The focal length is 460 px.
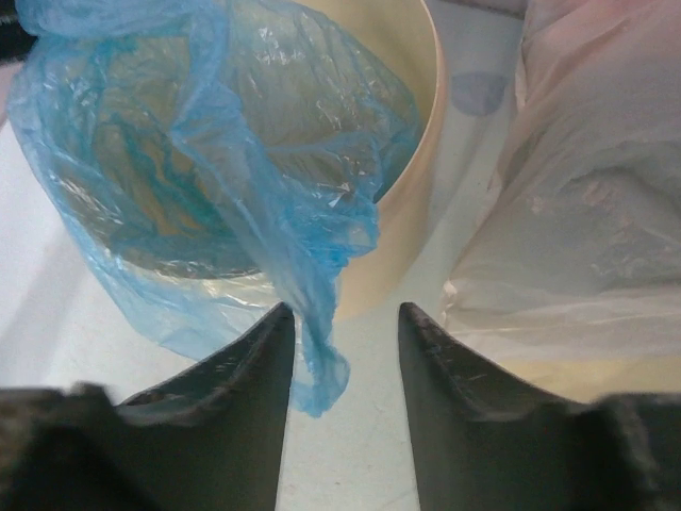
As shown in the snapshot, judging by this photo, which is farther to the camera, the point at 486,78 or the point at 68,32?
the point at 486,78

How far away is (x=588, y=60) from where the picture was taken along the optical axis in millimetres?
273

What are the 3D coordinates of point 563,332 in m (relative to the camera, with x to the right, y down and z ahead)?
(0.117, 0.040, 0.238)

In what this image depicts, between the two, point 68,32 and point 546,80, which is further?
point 546,80

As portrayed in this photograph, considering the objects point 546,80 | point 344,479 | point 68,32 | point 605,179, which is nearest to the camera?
point 605,179

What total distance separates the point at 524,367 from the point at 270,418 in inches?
7.51

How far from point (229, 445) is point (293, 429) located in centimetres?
39.8

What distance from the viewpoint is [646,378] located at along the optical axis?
0.653 feet

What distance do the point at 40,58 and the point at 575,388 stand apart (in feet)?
1.081

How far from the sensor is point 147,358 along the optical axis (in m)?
0.486

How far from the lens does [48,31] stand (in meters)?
0.257

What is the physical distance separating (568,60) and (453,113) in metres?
0.212

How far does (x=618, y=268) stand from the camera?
21.1 centimetres

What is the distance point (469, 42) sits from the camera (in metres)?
0.523

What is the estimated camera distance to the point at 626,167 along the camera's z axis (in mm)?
215

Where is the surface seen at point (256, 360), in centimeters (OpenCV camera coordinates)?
(-1.7, 2.1, 9.4)

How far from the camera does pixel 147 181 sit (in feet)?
0.843
